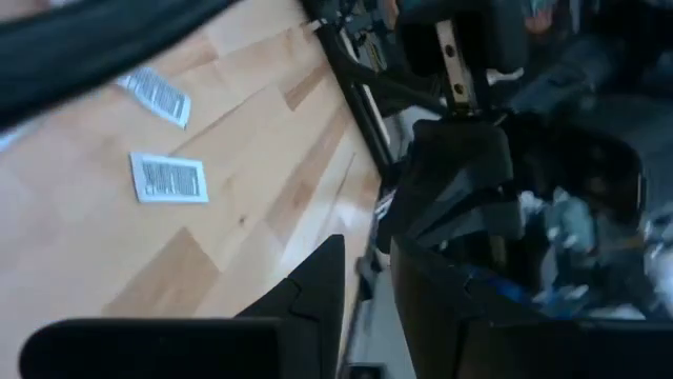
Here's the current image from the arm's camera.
Question: Could you tell me whether the small white packet at (x=169, y=178) would fit into a gap 0.02 m wide? Yes or no?
Answer: no

Question: please estimate depth for the small white packet at (x=169, y=178)
Answer: 0.233 m

